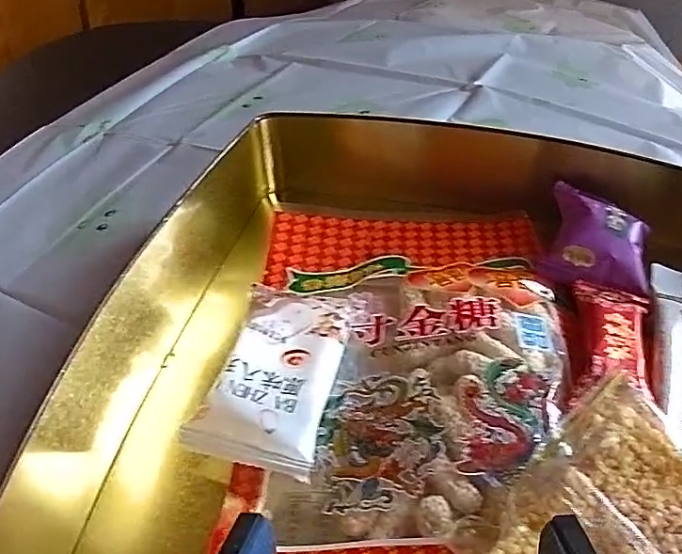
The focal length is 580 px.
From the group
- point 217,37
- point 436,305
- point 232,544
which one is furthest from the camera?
point 217,37

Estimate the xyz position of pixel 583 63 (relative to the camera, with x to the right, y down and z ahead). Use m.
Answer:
(0.226, -0.216, 0.501)

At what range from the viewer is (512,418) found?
0.620 ft

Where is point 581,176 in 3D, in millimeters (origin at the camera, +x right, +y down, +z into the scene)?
(125, -57, 285)

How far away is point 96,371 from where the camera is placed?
0.20 metres

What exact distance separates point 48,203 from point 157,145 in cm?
9.0

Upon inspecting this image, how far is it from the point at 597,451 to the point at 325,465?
9.3cm

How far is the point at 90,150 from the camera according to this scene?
0.41 meters

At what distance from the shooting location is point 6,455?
215 millimetres

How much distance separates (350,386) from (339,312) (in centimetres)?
3.3

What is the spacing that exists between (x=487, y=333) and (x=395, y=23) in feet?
1.59

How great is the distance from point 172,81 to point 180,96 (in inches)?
1.53

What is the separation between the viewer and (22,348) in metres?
0.26

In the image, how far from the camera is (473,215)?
0.30 meters

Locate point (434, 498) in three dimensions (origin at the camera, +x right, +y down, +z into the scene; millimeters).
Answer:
(28, 69, 169)

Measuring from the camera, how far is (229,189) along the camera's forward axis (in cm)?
28.8

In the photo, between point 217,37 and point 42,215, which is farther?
point 217,37

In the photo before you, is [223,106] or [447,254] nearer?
[447,254]

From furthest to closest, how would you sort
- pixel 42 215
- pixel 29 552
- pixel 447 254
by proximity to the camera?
pixel 42 215 → pixel 447 254 → pixel 29 552

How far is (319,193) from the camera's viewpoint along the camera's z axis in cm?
32.7

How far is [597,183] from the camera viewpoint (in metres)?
0.28

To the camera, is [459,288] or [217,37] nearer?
[459,288]

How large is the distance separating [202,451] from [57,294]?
14.8cm
